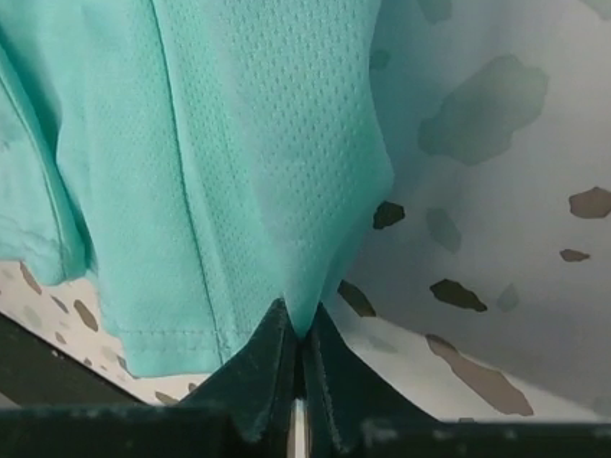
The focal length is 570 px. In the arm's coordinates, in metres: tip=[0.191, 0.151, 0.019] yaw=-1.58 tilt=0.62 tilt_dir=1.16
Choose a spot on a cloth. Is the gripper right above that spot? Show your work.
Cloth: pixel (118, 74)
Going straight down, the gripper lands at: (322, 287)
Offset right in the image ≈ -0.051 m
Offset up in the image ≈ 0.055 m
Image right, in the arm's axes = (cos(yaw), sin(yaw)) = (cos(-1.58), sin(-1.58)) = (-0.009, -1.000)
Image up, in the arm's axes = (-sin(yaw), cos(yaw)) = (1.000, -0.009)
Move = offset right × image right + offset up × image up = -0.051 × (-0.009, -1.000) + 0.055 × (1.000, -0.009) = (0.055, 0.051) m
Goal = tip + move = (0.191, 0.151) + (0.055, 0.051) = (0.246, 0.202) m
Distance to move = √(0.055² + 0.051²) = 0.075 m
Lined up (within 0.02 m)? 0.075 ≥ 0.02, so no
